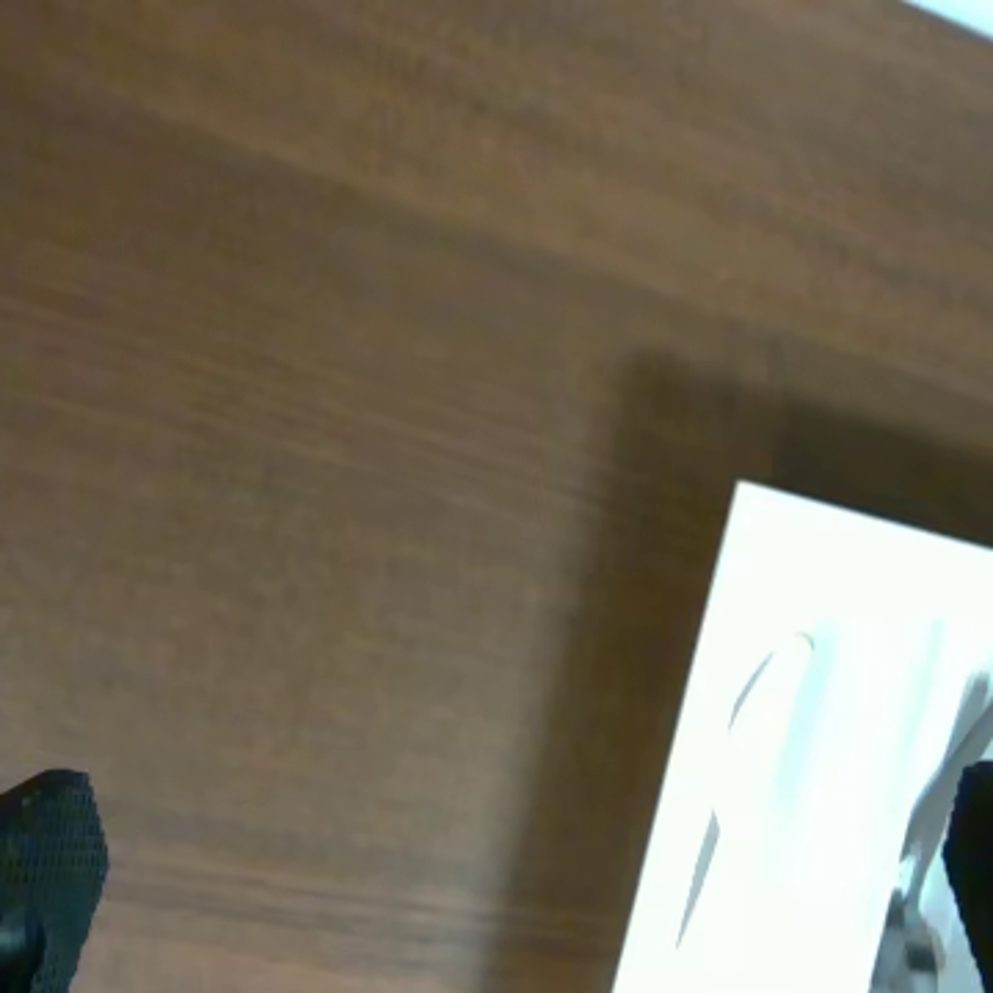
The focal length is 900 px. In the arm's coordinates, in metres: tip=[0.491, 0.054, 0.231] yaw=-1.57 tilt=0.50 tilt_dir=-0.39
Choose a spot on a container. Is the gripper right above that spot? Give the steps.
Container: at (806, 746)
Where the gripper would land: (399, 588)
Error right in the picture ≈ 0.163 m
Error up in the picture ≈ -0.064 m
Picture right, in the arm's axes = (cos(yaw), sin(yaw)) = (cos(-1.57), sin(-1.57)) = (0.001, -1.000)
Picture up, in the arm's axes = (-sin(yaw), cos(yaw)) = (1.000, 0.001)
Move = error right × picture right + error up × picture up = 0.163 × (0.001, -1.000) + (-0.064) × (1.000, 0.001) = (-0.064, -0.163) m
New position = tip + move = (0.491, 0.054) + (-0.064, -0.163) = (0.427, -0.109) m
Distance to move = √((-0.064)² + (-0.163)²) = 0.175 m
Lined up (within 0.02 m)? 0.175 ≥ 0.02, so no
